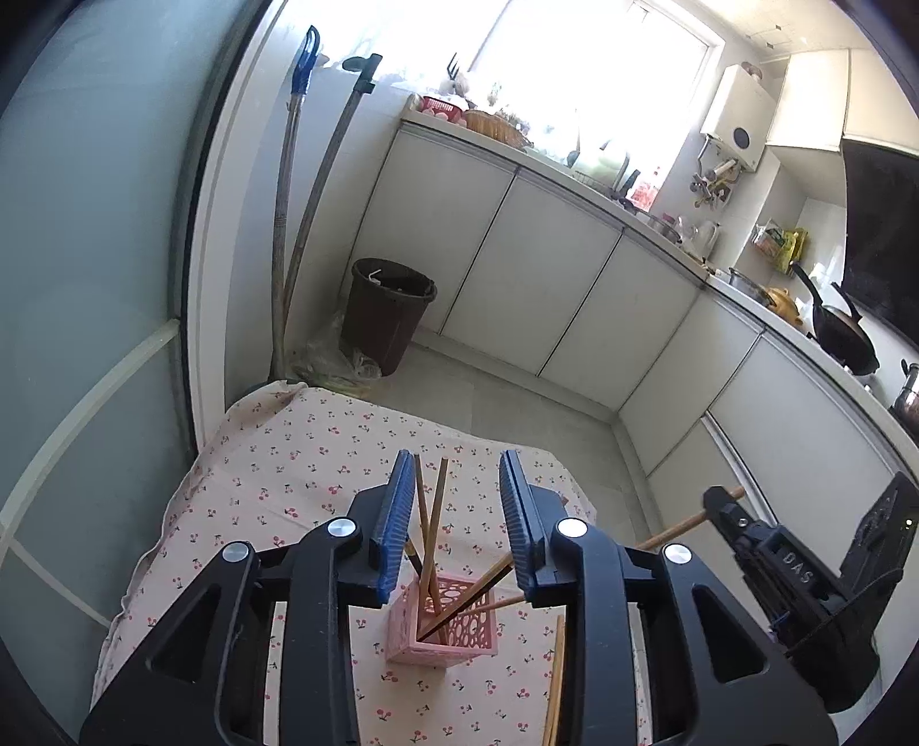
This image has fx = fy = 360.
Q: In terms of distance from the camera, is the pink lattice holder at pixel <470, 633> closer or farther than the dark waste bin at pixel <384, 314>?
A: closer
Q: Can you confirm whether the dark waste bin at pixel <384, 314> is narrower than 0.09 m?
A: no
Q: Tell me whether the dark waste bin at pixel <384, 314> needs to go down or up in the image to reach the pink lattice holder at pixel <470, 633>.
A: down
